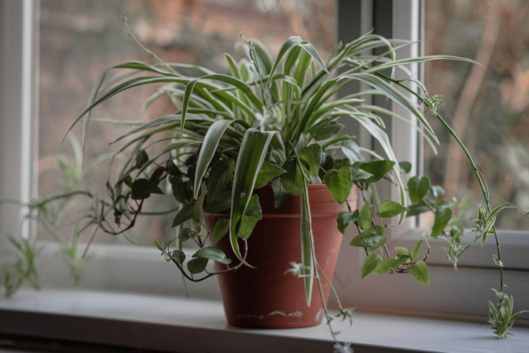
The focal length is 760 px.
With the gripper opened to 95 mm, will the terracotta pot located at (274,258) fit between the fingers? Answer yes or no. no
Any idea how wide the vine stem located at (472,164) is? 3 mm
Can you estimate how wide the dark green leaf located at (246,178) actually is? 21 mm
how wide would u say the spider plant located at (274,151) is 429 mm
